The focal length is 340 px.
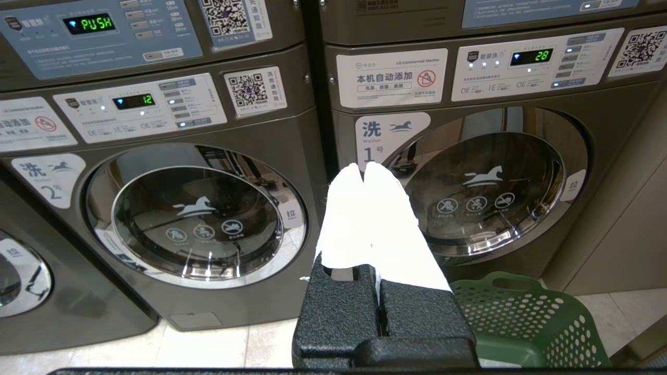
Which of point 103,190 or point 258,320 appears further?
point 258,320

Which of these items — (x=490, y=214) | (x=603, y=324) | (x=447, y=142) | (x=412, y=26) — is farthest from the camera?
(x=603, y=324)

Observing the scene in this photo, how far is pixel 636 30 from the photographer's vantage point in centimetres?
57.0

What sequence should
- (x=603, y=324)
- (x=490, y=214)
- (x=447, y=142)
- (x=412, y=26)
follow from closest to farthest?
(x=412, y=26) → (x=447, y=142) → (x=490, y=214) → (x=603, y=324)

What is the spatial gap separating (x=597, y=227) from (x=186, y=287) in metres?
1.239

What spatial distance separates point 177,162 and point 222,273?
42.5cm

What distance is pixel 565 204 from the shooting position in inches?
34.69

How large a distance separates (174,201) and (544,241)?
1035 millimetres

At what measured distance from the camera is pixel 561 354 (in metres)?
1.007

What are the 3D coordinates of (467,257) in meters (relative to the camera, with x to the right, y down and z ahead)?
(0.392, 0.207, 0.980)

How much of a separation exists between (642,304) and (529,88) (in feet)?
3.945

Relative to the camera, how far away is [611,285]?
1237mm

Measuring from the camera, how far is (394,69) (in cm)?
59.2

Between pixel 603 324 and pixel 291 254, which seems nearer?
pixel 291 254

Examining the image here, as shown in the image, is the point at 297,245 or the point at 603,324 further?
the point at 603,324

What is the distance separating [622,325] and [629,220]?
52.3cm

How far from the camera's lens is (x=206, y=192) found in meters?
0.803

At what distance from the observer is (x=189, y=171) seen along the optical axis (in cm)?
75.1

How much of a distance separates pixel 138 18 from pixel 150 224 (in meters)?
0.518

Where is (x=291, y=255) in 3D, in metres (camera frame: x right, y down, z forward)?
(-0.117, 0.203, 0.986)

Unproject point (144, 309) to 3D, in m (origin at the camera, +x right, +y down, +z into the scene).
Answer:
(-0.672, 0.444, 1.210)

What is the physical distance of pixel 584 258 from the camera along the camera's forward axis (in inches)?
42.55

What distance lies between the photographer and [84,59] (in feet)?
1.790
